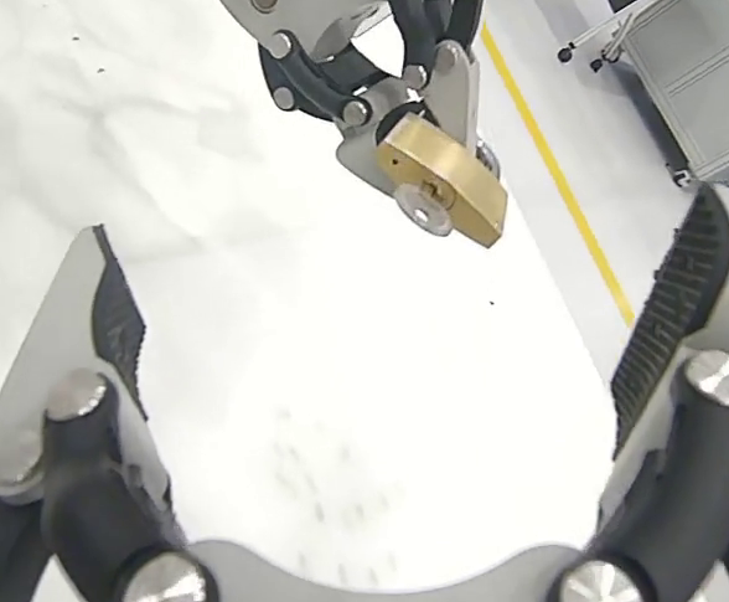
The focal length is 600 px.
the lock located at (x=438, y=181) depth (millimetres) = 179
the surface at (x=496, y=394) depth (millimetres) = 418
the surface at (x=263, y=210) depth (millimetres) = 356
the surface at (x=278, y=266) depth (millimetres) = 348
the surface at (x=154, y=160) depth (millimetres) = 324
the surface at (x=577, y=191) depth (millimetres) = 2195
